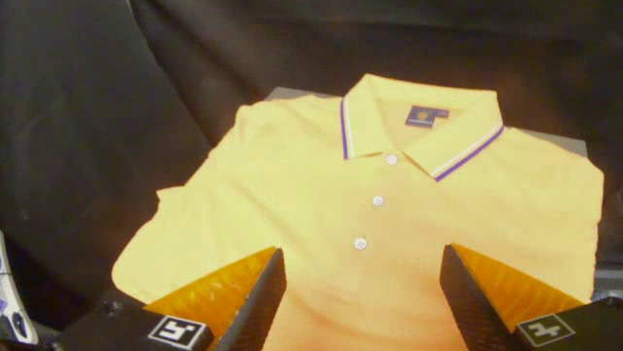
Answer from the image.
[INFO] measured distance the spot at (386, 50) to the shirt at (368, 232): 19.5 inches
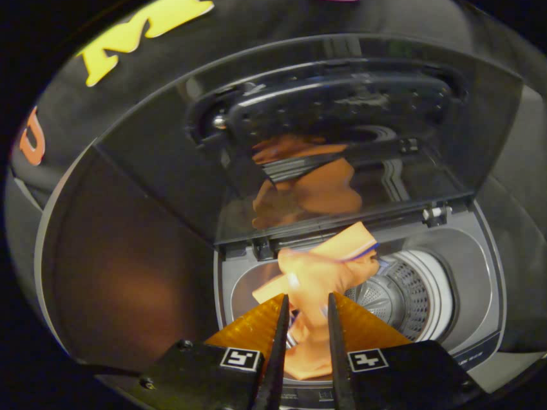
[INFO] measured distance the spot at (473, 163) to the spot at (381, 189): 4.9 inches
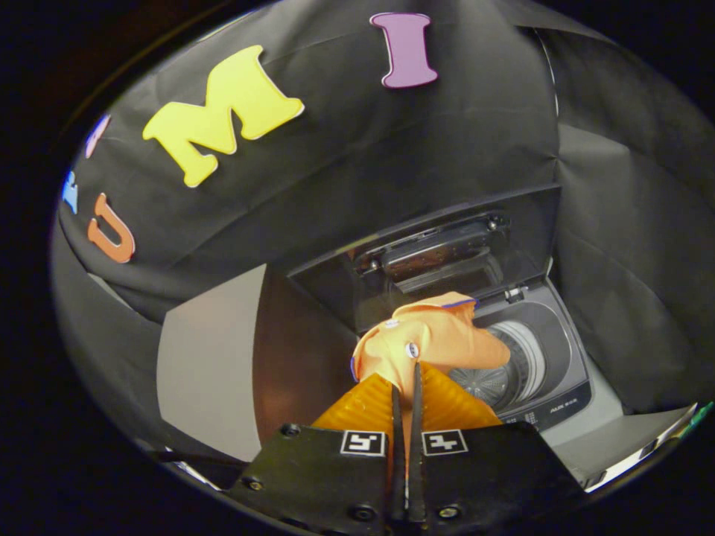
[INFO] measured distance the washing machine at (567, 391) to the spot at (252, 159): 31.5 inches
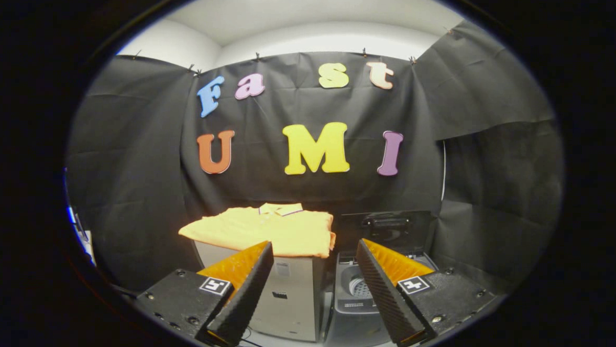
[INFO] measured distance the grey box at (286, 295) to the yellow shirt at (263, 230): 8.6 inches
